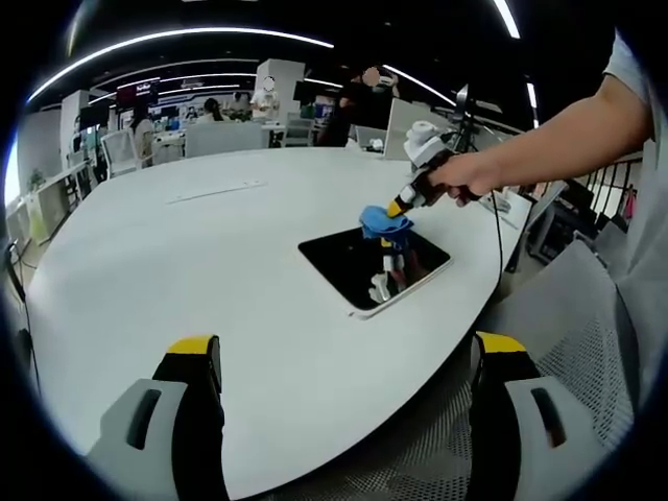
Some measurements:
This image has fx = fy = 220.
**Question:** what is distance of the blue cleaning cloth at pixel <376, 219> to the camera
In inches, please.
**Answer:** 16.9 in.

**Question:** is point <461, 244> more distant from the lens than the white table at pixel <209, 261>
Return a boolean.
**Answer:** True

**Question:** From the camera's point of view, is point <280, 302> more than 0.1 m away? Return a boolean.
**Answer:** True

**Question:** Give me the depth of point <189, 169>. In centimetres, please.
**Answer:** 75.7 cm.

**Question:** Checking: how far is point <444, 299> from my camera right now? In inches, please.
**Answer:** 11.7 in.

